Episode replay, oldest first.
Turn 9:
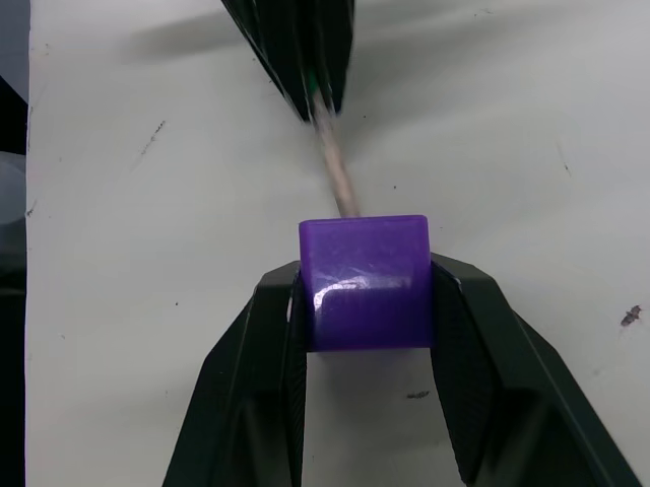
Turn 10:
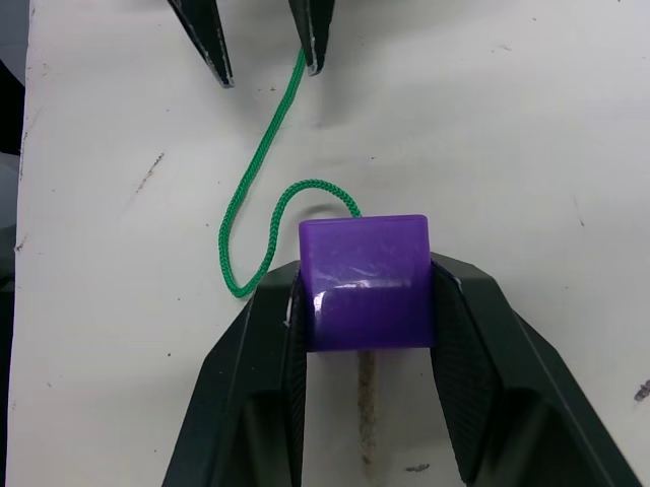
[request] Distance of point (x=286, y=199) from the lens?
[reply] I'd estimate 11.9 centimetres.
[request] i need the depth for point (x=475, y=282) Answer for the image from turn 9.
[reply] About 7.4 centimetres.
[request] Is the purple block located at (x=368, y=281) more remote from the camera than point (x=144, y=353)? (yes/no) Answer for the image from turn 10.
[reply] no
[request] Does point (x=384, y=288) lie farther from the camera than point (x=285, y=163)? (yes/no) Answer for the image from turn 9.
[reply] no
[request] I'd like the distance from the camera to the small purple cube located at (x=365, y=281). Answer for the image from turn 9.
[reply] The small purple cube located at (x=365, y=281) sits about 8.3 centimetres away.
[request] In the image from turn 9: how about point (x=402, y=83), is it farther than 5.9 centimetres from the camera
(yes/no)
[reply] yes
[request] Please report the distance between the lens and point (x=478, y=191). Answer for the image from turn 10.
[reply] Close to 11.8 centimetres.
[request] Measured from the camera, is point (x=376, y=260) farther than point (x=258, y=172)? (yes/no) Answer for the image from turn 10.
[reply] no
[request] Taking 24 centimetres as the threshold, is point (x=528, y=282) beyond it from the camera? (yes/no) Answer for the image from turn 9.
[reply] no
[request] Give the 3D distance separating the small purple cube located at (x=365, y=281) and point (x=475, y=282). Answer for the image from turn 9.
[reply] The distance is about 2.2 centimetres.
